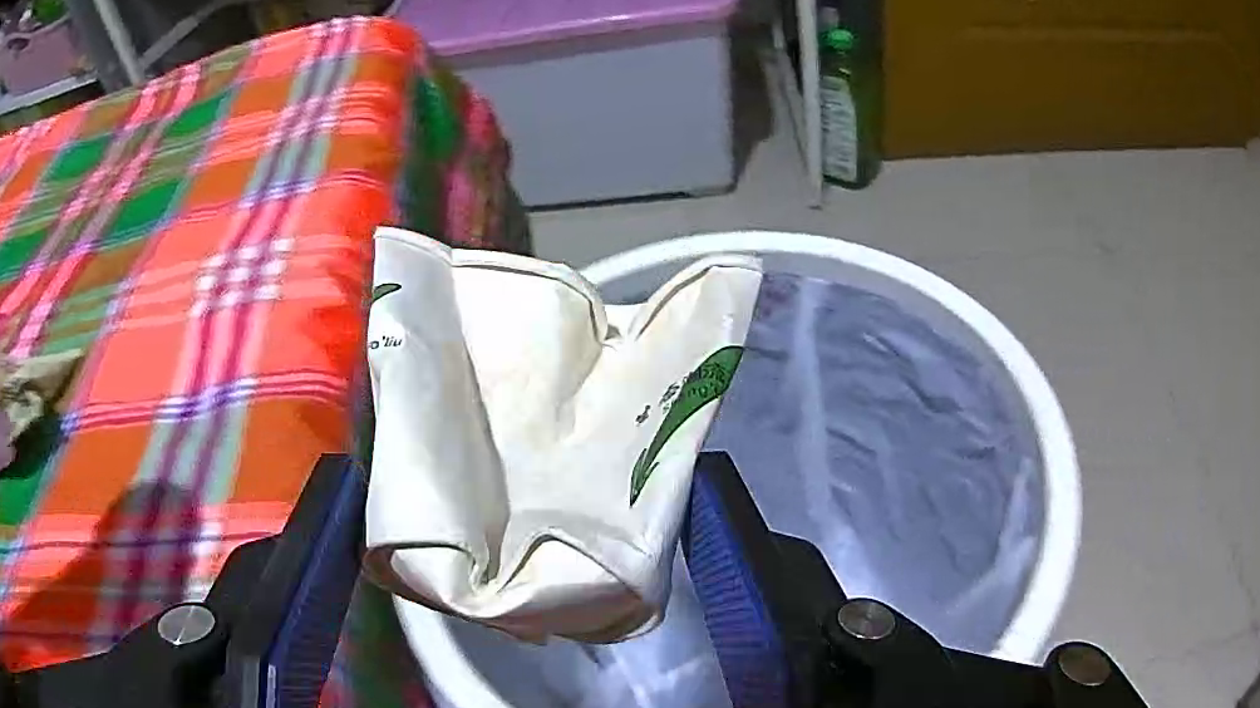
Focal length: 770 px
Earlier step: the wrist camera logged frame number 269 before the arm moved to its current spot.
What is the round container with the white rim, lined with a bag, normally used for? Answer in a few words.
Holding trash
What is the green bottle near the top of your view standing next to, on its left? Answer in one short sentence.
The green bottle is standing next to a thin white leg or post.
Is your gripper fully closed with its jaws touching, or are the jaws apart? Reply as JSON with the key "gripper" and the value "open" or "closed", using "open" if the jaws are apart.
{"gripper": "open"}
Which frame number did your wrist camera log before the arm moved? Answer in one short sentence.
The wrist camera logged frame number 269.
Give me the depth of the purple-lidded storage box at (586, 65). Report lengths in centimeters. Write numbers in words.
One hundred two centimetres
